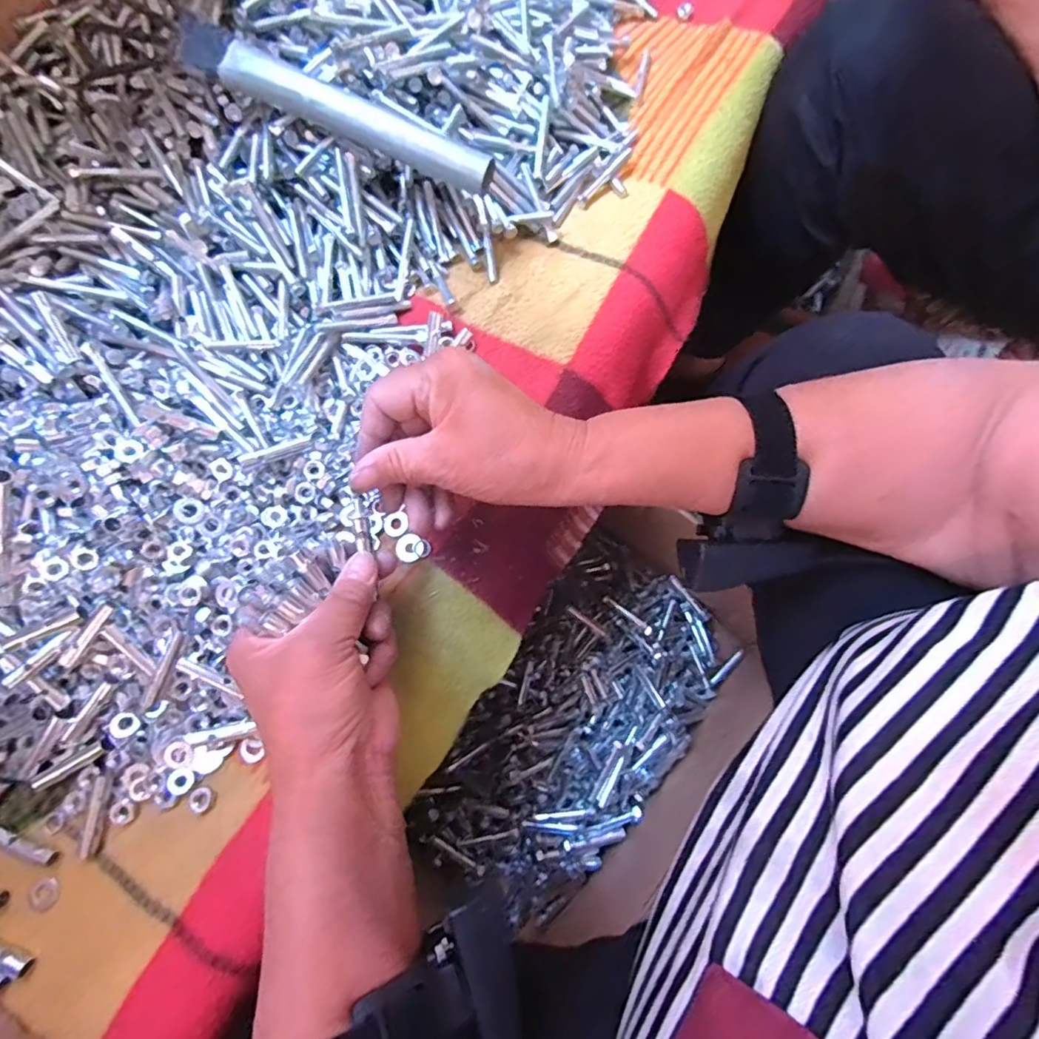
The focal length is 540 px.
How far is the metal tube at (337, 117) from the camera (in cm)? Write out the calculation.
Endpoints: (223, 59), (488, 182)
Real size ~ 19.2 cm
Size in pixels = sqrt((488 - 223)**2 + (182 - 59)**2) = 292 px
Distance = focal length * real size / size in pixels = 540 * 19.2 / 292 = 35.5 cm
